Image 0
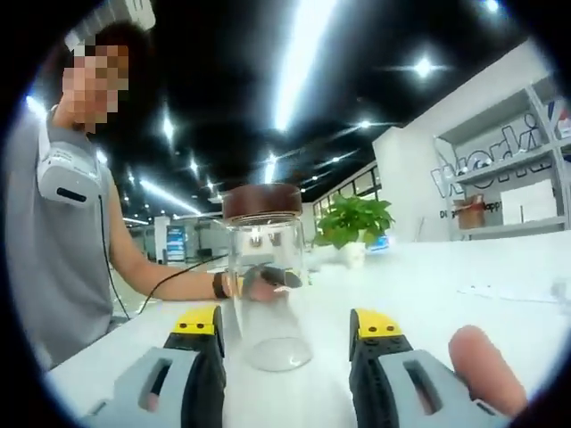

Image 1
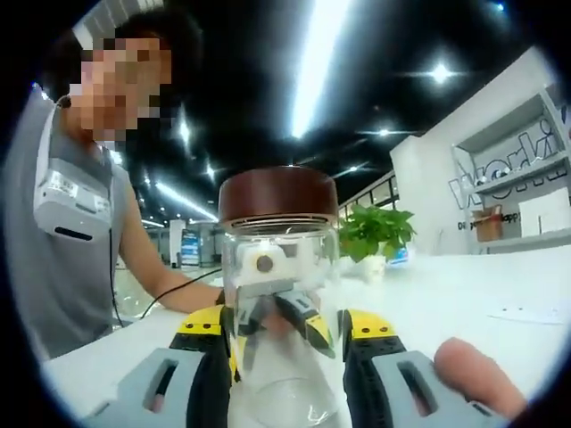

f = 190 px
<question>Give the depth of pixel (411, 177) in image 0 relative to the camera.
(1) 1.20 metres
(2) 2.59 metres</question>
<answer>2</answer>
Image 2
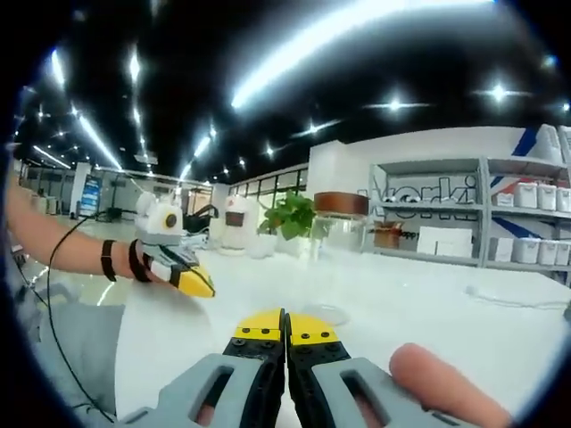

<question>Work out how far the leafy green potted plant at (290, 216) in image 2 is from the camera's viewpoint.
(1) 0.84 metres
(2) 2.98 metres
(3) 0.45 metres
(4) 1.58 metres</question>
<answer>1</answer>
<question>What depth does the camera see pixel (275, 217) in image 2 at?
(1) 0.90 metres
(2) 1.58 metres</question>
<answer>1</answer>
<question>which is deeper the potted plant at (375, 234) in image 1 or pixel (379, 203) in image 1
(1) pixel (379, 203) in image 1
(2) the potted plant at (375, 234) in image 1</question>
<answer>1</answer>
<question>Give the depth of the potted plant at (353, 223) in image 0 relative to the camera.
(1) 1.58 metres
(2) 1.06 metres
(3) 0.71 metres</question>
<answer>3</answer>
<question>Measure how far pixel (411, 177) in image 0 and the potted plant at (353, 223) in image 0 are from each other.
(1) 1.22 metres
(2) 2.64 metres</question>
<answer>2</answer>
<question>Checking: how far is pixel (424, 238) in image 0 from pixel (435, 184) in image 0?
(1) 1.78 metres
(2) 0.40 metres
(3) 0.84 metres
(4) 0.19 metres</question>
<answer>3</answer>
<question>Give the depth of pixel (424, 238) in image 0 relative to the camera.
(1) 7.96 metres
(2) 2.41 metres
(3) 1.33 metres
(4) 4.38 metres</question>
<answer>2</answer>
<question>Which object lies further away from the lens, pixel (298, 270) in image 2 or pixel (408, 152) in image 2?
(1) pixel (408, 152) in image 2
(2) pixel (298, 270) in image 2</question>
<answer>1</answer>
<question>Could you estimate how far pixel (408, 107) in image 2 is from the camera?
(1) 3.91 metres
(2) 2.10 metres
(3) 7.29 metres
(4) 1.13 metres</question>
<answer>2</answer>
